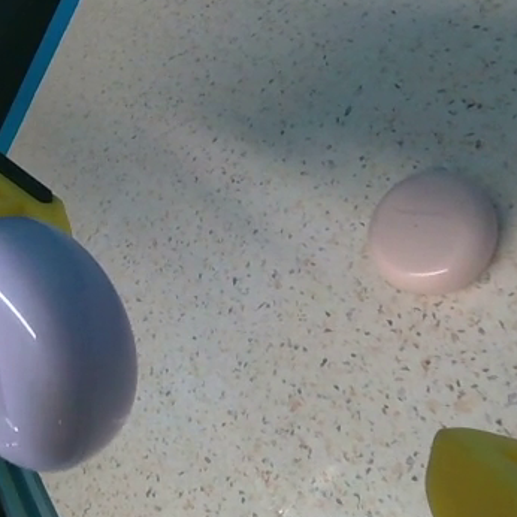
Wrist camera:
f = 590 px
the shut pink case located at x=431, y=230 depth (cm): 22.0
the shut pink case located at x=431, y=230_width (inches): 1.9
